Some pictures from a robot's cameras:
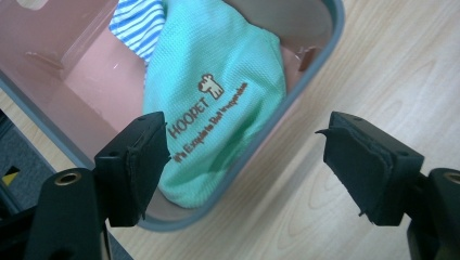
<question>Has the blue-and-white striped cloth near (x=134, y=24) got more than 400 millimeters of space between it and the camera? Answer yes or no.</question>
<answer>No</answer>
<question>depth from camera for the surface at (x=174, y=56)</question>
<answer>193 millimeters</answer>
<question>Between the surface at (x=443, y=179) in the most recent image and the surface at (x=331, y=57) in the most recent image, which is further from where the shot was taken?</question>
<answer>The surface at (x=331, y=57) in the most recent image</answer>
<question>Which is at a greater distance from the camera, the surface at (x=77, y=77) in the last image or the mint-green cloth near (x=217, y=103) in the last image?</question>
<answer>The surface at (x=77, y=77) in the last image</answer>
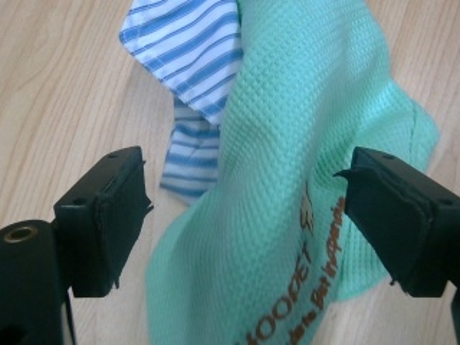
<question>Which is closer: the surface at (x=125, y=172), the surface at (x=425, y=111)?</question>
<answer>The surface at (x=125, y=172)</answer>
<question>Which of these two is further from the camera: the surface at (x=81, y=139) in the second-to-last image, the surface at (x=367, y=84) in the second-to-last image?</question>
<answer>The surface at (x=367, y=84) in the second-to-last image</answer>
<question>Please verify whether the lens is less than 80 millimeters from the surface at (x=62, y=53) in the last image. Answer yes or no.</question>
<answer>No</answer>
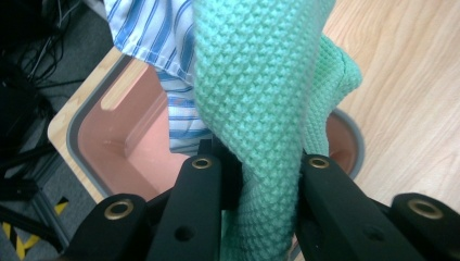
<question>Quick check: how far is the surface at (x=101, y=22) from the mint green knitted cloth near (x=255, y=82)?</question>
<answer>1634 millimeters</answer>
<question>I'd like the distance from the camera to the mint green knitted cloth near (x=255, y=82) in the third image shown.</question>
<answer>71 millimeters</answer>
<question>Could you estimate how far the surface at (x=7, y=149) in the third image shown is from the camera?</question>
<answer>1211 millimeters</answer>
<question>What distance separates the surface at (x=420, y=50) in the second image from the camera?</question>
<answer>159 millimeters</answer>
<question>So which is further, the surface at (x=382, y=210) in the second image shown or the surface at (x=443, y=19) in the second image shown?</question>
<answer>The surface at (x=443, y=19) in the second image shown</answer>
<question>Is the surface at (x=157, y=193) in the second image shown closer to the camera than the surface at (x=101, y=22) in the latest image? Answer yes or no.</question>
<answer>Yes</answer>
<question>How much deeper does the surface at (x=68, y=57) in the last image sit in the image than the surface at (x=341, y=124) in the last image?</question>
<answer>1173 millimeters</answer>
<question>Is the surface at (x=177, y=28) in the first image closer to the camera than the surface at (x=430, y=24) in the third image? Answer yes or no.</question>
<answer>Yes</answer>
